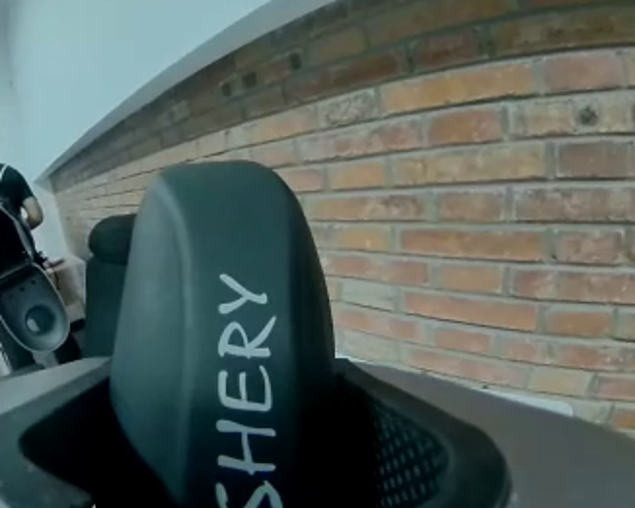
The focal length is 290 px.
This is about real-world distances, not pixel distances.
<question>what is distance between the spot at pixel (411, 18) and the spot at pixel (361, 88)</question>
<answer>14.0 centimetres</answer>
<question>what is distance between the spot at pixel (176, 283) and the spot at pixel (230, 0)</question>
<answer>50.8 centimetres</answer>
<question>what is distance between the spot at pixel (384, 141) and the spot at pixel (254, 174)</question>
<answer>44.5 centimetres</answer>
